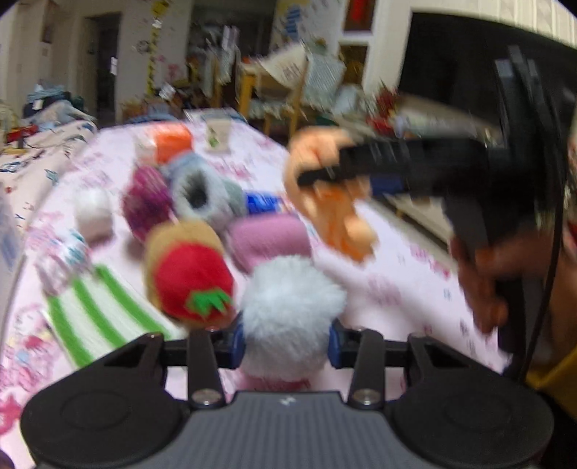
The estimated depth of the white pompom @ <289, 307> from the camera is 0.12 metres.
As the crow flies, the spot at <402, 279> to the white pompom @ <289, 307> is 0.21 metres.
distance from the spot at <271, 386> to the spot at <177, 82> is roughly 4.03 metres
